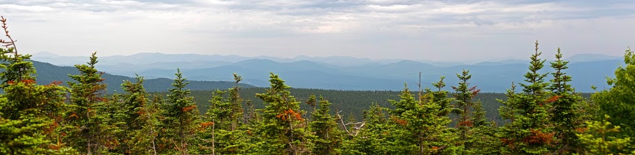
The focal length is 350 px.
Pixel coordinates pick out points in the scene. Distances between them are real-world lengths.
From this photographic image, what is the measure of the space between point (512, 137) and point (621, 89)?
7.83m

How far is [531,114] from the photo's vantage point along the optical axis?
73.5 ft

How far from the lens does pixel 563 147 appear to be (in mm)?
24844

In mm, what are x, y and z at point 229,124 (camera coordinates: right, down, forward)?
(-9605, 5122, 38519)

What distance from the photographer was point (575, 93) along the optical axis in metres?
27.6

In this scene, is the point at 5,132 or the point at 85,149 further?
the point at 85,149

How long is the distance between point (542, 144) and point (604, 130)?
1138 cm

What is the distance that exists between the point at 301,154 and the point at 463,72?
19335mm

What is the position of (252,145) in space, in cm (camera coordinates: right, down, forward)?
(-437, 458, 2361)

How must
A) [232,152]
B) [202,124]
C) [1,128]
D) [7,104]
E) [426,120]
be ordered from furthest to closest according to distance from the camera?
1. [202,124]
2. [232,152]
3. [426,120]
4. [7,104]
5. [1,128]

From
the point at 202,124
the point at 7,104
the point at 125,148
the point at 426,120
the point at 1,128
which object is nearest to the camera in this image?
the point at 1,128

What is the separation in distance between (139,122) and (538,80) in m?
35.0

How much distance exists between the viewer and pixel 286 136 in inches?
958

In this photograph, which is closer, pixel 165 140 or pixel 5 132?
pixel 5 132

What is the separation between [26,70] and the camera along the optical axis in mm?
20167

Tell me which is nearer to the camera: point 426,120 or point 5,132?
point 5,132

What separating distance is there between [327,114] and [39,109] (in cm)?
2074

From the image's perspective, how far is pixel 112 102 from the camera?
3932cm

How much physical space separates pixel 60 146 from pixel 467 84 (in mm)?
32090

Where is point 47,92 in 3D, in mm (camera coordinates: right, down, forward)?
(-13131, 746, 17205)

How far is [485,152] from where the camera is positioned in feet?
92.5

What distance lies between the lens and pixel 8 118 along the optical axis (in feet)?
52.7

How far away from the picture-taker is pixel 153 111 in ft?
129
